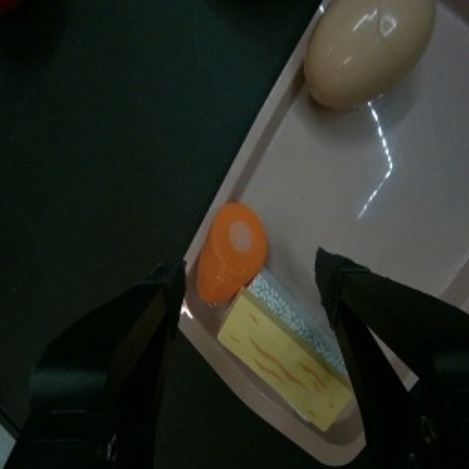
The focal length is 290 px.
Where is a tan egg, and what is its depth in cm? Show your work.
Location: (369, 46)
Edges: (305, 54), (420, 54)
Size in the image = 420 - 305 = 115 px
Physical size ≈ 5.8 cm
Distance = focal length × physical size / size in the image = 290 × 5.8 / 115 = 14.6 cm
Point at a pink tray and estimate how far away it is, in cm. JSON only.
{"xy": [394, 202], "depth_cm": 18.9}
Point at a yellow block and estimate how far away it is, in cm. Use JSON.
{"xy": [288, 361], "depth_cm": 16.6}
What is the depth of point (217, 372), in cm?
21.9
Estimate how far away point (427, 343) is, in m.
0.072
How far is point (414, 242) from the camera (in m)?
0.190
